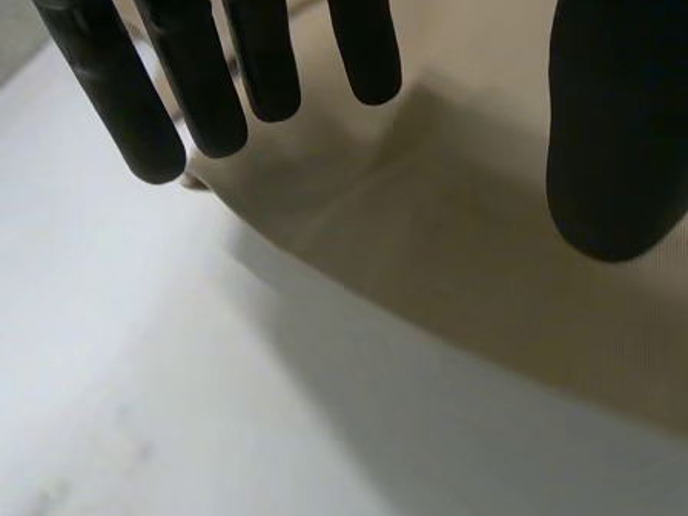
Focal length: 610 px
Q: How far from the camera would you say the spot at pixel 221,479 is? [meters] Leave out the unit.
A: 0.190
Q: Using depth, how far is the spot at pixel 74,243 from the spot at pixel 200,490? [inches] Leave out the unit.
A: 7.4
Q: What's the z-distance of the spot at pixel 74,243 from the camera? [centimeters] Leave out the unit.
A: 32.6
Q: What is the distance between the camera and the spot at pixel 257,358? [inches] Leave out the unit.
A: 8.4
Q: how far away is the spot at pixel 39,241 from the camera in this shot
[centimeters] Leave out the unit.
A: 35.1
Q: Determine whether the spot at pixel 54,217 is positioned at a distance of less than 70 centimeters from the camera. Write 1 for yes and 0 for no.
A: 1
